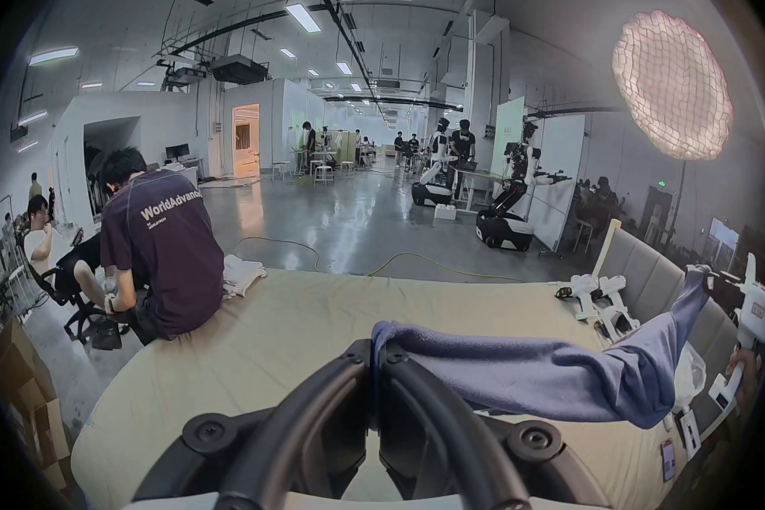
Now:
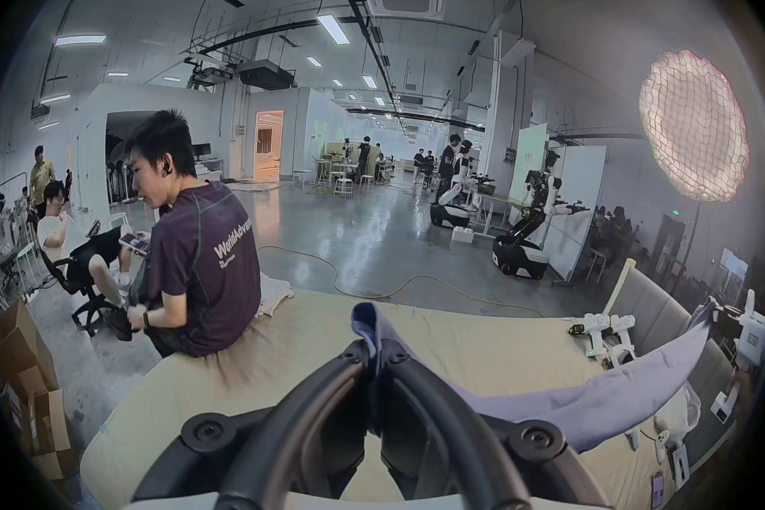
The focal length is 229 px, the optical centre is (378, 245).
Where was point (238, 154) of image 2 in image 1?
[217, 152]
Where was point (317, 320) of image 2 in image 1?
[289, 297]
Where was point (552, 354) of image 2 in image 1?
[539, 319]
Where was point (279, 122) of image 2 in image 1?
[255, 116]
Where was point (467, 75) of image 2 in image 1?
[442, 56]
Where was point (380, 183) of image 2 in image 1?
[362, 168]
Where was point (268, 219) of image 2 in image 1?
[251, 213]
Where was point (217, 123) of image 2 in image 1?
[193, 123]
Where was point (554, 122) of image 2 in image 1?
[534, 98]
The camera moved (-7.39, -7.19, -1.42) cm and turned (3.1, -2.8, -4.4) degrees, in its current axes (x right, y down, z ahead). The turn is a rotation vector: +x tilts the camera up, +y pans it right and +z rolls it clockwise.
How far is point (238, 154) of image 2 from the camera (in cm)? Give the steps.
In image 1: (217, 152)
Lens distortion: too large to triangulate
Estimated depth ≈ 581.5 cm
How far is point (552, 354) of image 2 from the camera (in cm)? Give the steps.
In image 1: (539, 319)
Lens distortion: too large to triangulate
Estimated depth ≈ 68.7 cm
